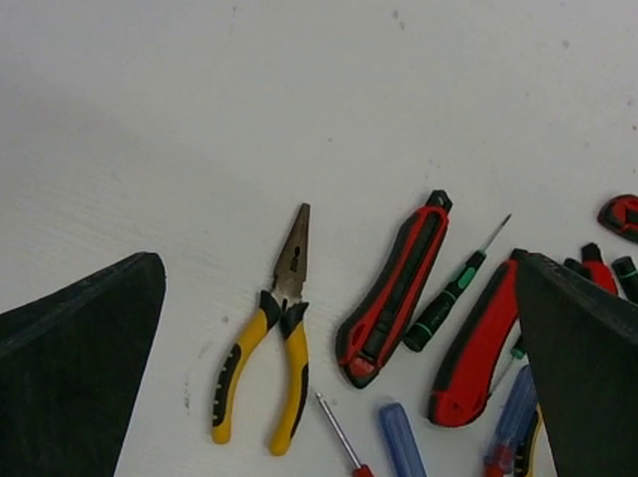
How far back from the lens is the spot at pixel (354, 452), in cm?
Approximately 39cm.
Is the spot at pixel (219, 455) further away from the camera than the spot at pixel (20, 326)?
Yes.
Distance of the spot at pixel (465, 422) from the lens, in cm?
Approximately 40cm.
